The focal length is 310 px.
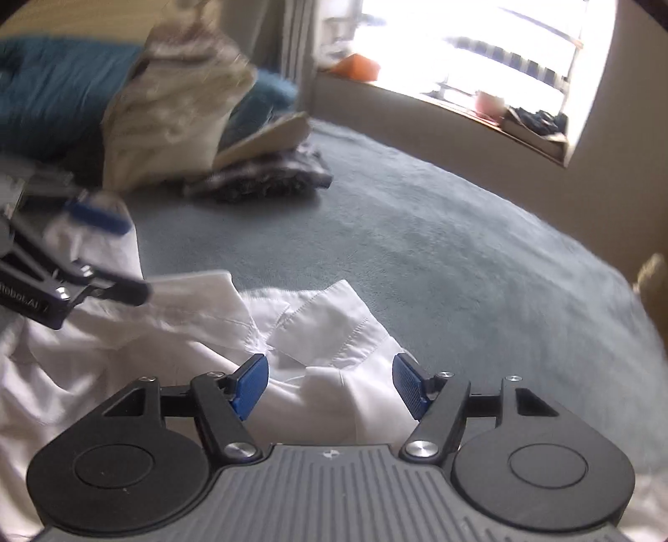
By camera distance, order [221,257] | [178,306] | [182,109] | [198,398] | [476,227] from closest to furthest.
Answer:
1. [198,398]
2. [178,306]
3. [221,257]
4. [182,109]
5. [476,227]

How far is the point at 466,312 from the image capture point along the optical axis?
0.344 m

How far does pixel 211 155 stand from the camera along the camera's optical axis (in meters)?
0.433

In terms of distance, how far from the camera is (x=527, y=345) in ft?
1.067

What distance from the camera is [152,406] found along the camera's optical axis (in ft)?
0.228

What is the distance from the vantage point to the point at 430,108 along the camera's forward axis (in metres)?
1.266

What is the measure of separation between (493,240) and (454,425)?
52.5 centimetres

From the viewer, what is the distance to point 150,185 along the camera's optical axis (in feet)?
1.338

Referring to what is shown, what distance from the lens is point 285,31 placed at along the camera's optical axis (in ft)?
3.756

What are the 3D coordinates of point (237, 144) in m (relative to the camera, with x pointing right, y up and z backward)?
(-0.154, 0.229, -0.446)

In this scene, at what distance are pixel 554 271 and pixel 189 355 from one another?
1.979ft

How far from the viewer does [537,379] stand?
0.941 feet

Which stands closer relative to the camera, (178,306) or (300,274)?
(178,306)

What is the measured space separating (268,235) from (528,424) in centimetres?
34.8

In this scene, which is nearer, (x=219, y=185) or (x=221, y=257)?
(x=221, y=257)

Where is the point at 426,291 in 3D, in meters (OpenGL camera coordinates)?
(0.109, -0.004, -0.357)

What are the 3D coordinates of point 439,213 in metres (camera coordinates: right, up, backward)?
(0.190, 0.134, -0.531)

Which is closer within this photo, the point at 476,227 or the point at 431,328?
the point at 431,328

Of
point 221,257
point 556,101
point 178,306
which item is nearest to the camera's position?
point 178,306

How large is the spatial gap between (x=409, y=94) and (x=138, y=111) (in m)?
1.330

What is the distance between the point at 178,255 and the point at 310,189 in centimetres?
25.1

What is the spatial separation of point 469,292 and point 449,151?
1.200 m

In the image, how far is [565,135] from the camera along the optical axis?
1.151 meters
